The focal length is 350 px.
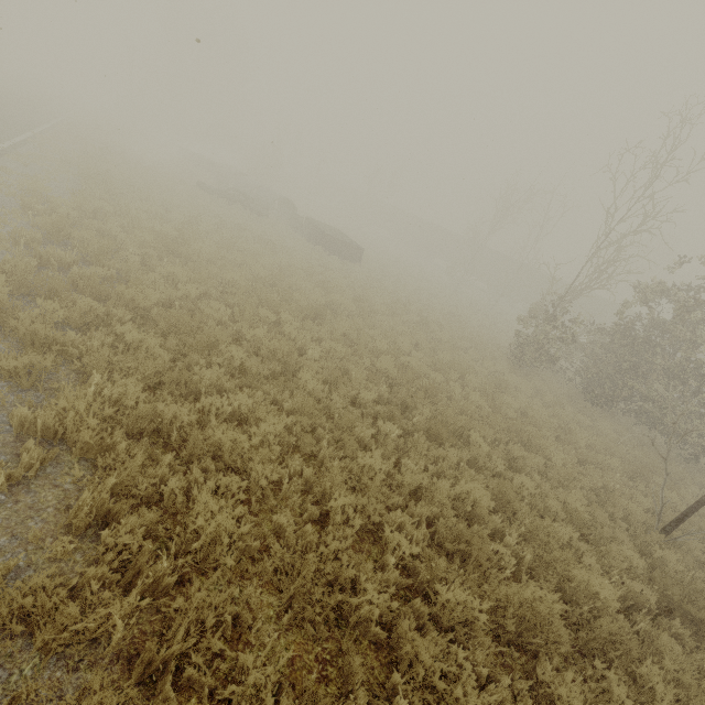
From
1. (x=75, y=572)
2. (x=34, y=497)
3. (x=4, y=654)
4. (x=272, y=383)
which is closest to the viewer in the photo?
(x=4, y=654)

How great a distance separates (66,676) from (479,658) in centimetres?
381

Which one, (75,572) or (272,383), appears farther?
(272,383)

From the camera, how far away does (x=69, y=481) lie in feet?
12.5

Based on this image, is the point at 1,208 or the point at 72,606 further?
the point at 1,208

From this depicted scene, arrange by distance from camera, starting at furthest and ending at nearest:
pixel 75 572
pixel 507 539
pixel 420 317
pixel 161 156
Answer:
pixel 161 156
pixel 420 317
pixel 507 539
pixel 75 572

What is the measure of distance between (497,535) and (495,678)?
2.42 metres

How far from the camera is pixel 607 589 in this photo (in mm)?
5230

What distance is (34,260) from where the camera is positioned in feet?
22.9

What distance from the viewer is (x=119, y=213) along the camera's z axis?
1183cm

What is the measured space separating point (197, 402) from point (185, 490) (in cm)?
142

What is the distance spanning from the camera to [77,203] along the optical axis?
399 inches

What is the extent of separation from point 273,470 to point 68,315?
14.0 feet

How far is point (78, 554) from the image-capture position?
10.8 ft

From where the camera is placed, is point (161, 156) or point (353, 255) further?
point (161, 156)

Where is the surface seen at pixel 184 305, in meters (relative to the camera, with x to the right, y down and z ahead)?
(-3.99, -1.11, 8.38)

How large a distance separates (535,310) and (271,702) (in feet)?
53.6

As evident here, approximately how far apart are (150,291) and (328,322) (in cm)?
517

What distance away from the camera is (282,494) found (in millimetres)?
4930

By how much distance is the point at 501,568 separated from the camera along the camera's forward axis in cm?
551
